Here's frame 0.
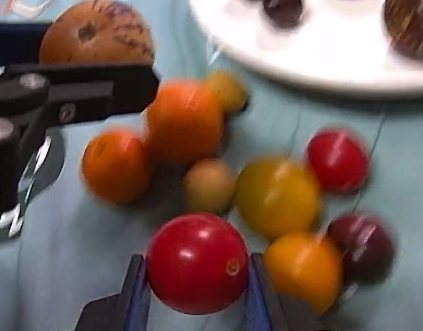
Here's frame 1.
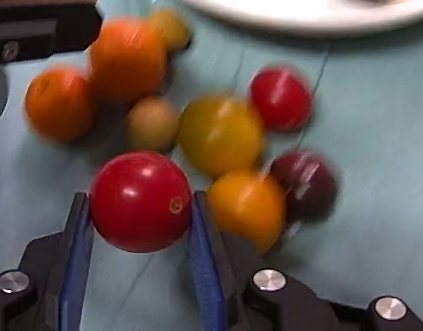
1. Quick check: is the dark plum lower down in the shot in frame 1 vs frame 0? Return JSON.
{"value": "no"}
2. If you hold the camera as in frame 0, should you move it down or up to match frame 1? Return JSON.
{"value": "down"}
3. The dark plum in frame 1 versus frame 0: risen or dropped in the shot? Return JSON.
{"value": "risen"}
